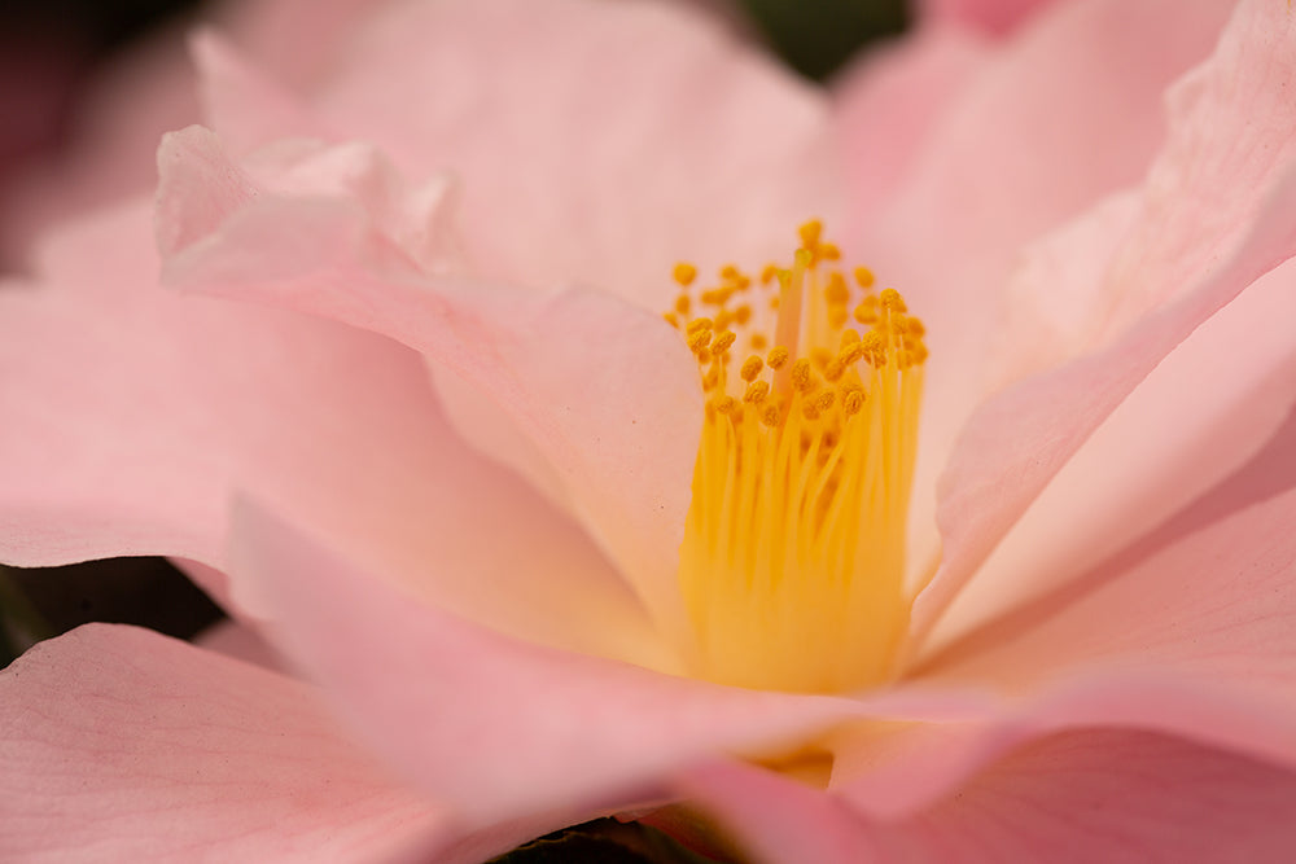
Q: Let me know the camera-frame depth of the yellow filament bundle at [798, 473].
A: 134 mm
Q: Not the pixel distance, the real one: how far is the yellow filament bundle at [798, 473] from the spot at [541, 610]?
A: 18 mm
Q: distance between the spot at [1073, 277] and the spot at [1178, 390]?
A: 12 mm
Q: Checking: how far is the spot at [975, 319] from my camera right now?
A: 156 mm
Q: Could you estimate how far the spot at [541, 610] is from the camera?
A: 141 mm
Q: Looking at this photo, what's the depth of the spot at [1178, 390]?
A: 133 mm
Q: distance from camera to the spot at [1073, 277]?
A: 142 mm
